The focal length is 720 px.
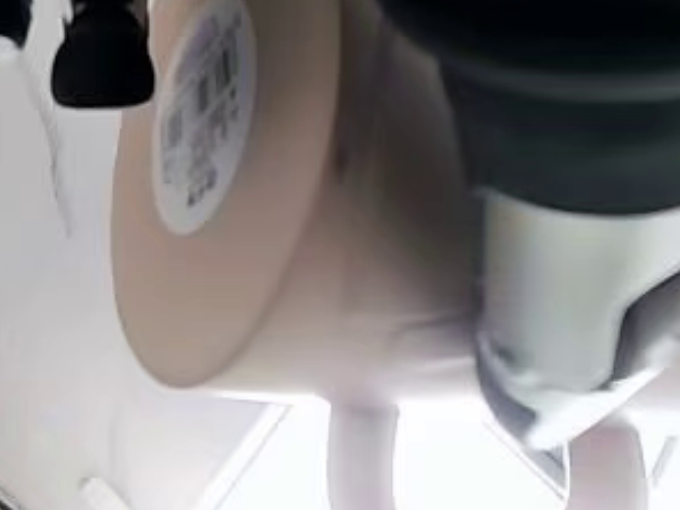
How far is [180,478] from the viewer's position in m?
2.188

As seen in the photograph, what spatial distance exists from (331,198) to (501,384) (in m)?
0.034

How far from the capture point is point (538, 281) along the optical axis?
3.33 inches

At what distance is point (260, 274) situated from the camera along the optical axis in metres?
0.099

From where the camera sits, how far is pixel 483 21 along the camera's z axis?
64mm

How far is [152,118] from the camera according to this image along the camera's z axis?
137mm

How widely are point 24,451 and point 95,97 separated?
7.100 ft

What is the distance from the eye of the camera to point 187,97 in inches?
4.78

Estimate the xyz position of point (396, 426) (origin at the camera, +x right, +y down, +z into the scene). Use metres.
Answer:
(0.009, 0.029, 0.129)

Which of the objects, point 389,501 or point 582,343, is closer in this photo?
point 582,343

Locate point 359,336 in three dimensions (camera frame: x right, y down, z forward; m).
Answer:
(0.002, 0.011, 0.103)

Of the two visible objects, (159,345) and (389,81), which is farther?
(159,345)

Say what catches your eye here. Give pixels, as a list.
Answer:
- white sticker (210, 113)

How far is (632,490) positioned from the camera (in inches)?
5.72

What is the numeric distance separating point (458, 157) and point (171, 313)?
0.057 m

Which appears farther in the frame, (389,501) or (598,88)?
(389,501)

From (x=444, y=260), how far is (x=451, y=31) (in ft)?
0.126

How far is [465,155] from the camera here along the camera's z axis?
0.082 metres
